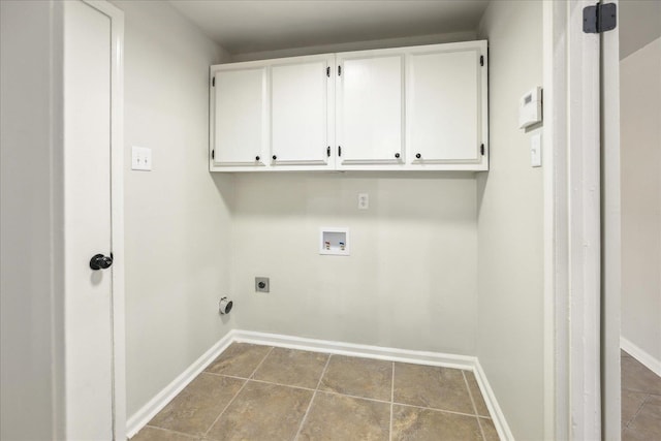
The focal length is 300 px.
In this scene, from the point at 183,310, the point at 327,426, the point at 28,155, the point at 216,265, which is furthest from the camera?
the point at 216,265

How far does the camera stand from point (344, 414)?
1.66 metres

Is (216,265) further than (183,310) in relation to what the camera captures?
Yes

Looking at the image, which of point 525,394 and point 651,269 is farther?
point 651,269

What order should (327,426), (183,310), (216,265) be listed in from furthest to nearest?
(216,265)
(183,310)
(327,426)

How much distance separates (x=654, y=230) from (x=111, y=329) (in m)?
3.29

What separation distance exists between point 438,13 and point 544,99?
1.17 metres

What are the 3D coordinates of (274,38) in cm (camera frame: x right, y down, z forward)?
(-41, -133, 219)

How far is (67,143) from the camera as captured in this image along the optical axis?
1.17m

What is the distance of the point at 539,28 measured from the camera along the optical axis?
43.9 inches

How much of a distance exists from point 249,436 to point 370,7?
2.48 meters

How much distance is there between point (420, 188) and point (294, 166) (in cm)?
90

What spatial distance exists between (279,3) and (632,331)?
10.8 ft

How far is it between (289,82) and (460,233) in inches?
61.8

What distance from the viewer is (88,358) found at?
4.15 feet

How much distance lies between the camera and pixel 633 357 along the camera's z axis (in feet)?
7.05

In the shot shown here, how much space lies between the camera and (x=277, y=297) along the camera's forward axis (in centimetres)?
241

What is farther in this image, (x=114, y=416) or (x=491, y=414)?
(x=491, y=414)

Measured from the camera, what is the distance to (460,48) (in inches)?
70.7

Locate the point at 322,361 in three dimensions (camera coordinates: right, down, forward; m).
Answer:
(-0.06, 1.03, 2.18)

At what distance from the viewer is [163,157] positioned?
174 cm

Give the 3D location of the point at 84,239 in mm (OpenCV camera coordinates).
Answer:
(-1020, 77, 1244)

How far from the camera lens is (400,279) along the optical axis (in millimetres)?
2207
